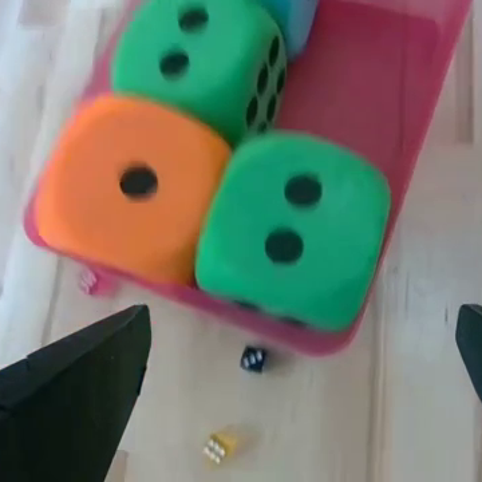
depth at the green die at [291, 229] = 190 millimeters.
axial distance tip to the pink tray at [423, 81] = 210 millimeters.
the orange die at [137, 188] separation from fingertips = 125 millimeters.
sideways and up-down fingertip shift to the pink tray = 93 millimeters to the right / 60 millimeters up.
